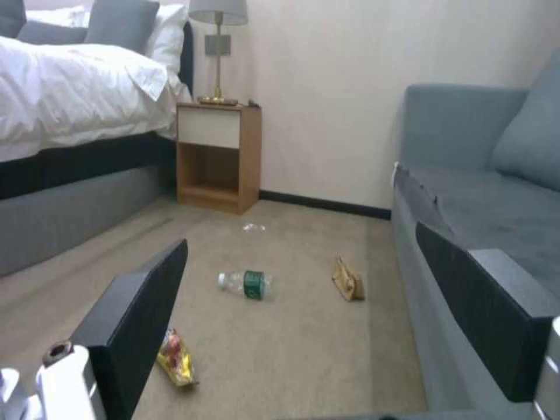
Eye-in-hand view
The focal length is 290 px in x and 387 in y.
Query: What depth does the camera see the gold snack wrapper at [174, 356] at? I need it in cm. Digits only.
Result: 65.7
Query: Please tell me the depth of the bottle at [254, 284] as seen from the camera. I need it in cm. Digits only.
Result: 88.8
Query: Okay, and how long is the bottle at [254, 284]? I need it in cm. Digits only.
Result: 17.1
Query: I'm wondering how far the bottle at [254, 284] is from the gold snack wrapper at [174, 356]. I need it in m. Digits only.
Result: 0.293
